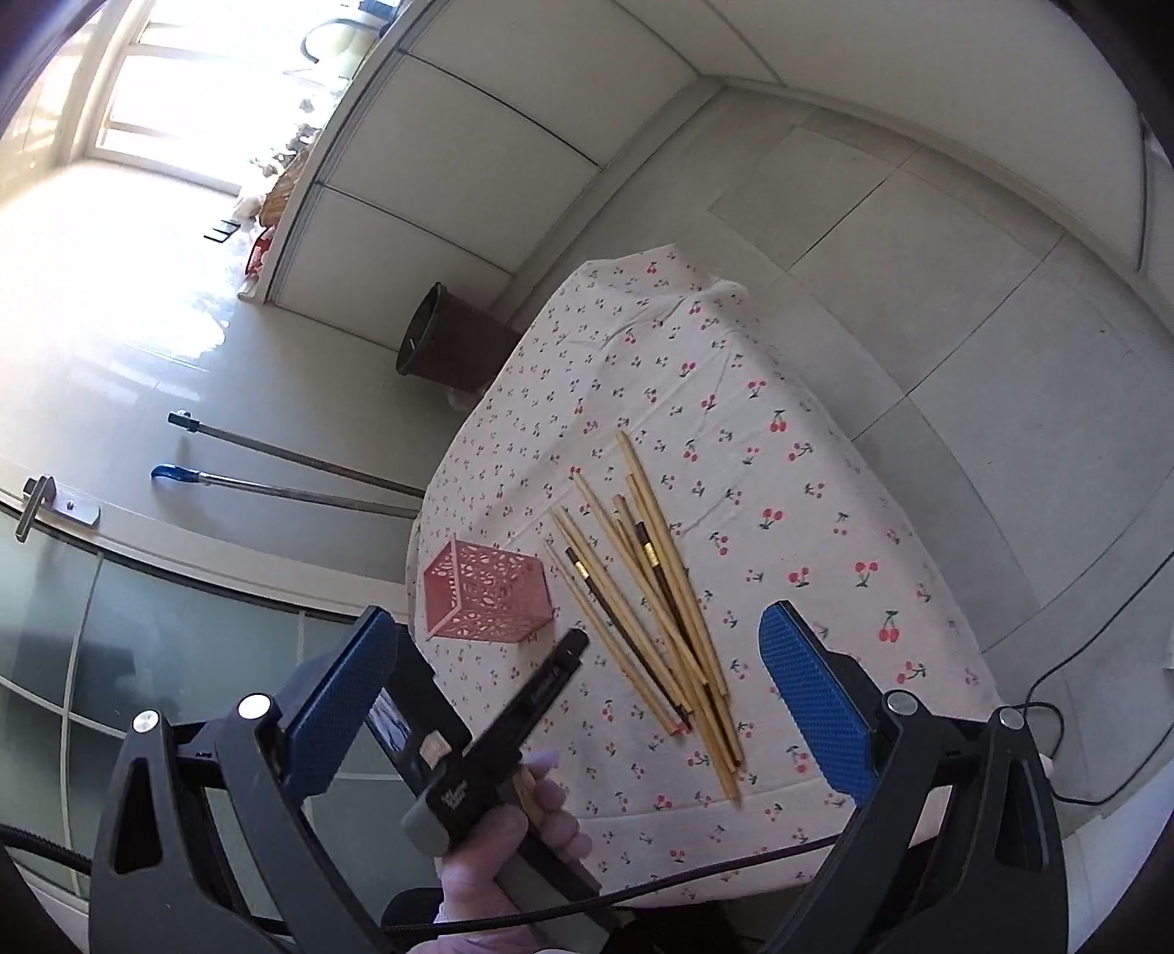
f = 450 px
**Camera-to-pink perforated basket range?
1. 712 mm
2. 383 mm**
2. 383 mm

**For my lab report, what is the width of the pink perforated basket?
1. 79 mm
2. 126 mm**
2. 126 mm

**depth from camera for the cherry-print cloth
1. 986 mm
2. 418 mm
3. 642 mm**
2. 418 mm

